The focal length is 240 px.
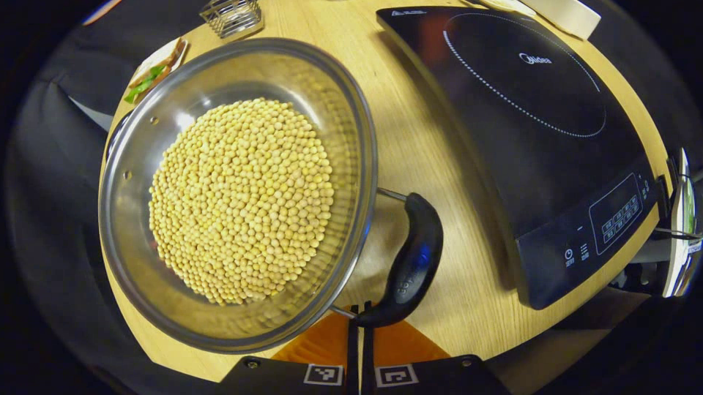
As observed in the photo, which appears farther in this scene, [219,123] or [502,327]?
[219,123]

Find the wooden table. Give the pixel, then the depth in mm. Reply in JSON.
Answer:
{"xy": [414, 149], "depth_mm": 175}

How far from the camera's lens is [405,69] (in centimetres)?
19.4

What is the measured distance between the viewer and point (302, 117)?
177 millimetres

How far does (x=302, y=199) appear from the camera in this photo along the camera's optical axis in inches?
6.59

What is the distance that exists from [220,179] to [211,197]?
0.72 inches

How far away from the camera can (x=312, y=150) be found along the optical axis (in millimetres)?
173

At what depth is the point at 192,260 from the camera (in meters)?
0.164

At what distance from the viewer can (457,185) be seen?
0.535 feet

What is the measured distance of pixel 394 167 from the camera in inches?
6.88

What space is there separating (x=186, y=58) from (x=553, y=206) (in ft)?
1.812

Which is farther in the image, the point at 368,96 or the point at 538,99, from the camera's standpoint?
the point at 368,96

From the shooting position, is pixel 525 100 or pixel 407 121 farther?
pixel 407 121

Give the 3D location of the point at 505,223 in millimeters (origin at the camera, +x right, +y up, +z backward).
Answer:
(93, -18, -118)

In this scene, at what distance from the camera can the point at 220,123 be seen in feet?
0.601

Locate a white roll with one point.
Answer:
(556, 3)

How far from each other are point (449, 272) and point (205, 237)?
19.6 centimetres

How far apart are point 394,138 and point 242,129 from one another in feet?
0.425

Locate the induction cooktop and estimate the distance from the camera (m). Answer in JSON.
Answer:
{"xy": [524, 141], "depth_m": 0.118}

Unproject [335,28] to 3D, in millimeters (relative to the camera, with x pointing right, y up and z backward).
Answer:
(-23, 254, -232)
